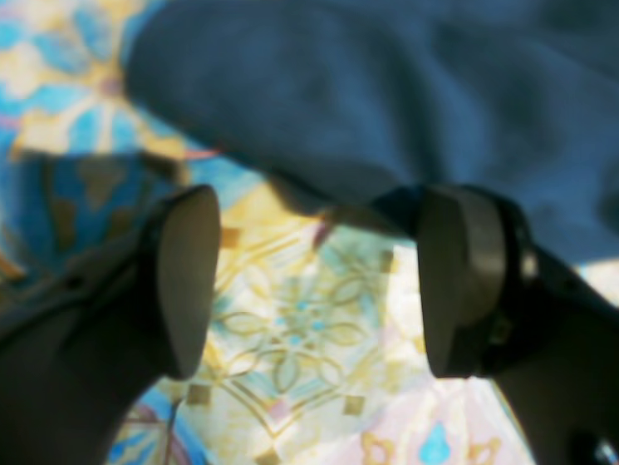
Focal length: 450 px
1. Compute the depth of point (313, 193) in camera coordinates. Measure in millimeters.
Point (313, 193) has a depth from the camera of 137 millimeters.
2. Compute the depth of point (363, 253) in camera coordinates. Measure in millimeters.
Relative to the camera, point (363, 253) sits at a depth of 145 millimeters.
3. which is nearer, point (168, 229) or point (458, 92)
Between point (168, 229) and point (458, 92), the one closer to the camera is point (168, 229).
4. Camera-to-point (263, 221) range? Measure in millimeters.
The camera is separated from point (263, 221) by 138 millimeters.
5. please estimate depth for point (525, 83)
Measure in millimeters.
Looking through the camera, point (525, 83) is about 124 millimeters away.
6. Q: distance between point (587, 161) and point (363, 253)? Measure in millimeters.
In the real scene, point (587, 161) and point (363, 253) are separated by 72 millimeters, point to point.
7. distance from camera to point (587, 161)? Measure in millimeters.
Point (587, 161) has a depth from the camera of 129 millimeters.
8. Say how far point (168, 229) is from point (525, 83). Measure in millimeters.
The distance of point (168, 229) from point (525, 83) is about 103 millimeters.
